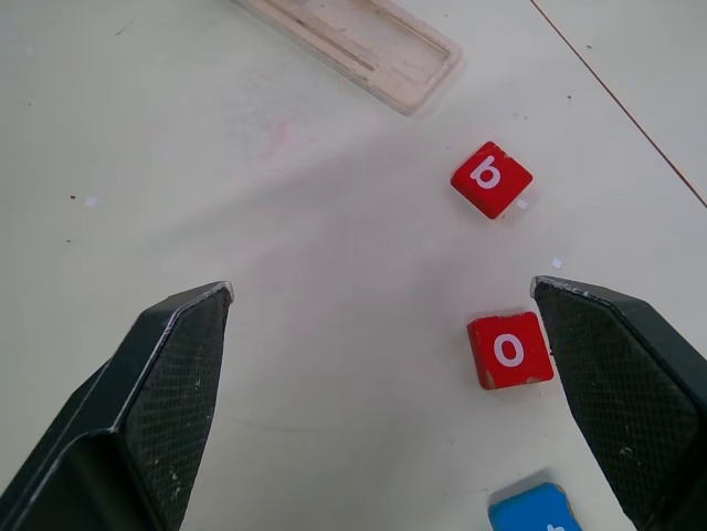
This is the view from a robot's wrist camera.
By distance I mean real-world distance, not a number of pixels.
The segment joining the point at (519, 239) and the point at (222, 222) has a length of 0.139 m.
Measured from the camera, the point at (519, 239) sits behind the point at (609, 397) by 0.132 m.
Between the point at (301, 75) and the point at (344, 241), the nearer to the camera turns out to be the point at (344, 241).
